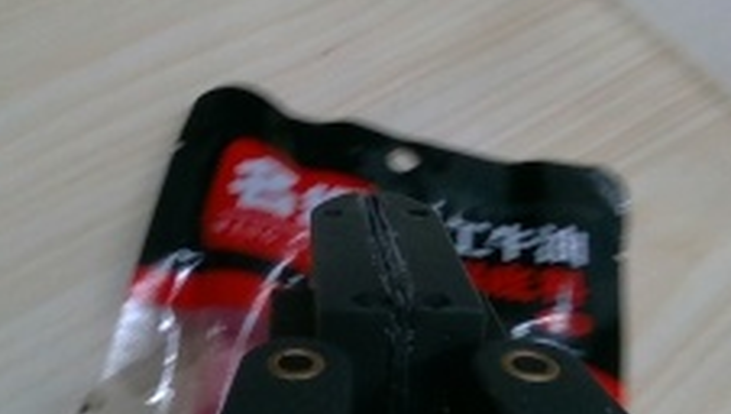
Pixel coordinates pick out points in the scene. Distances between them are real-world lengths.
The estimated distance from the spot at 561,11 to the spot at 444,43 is 40 mm.
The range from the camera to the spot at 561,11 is 224 mm.
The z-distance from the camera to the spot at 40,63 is 202 mm.
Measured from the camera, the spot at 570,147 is 201 mm away.
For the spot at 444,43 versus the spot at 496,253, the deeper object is the spot at 444,43.
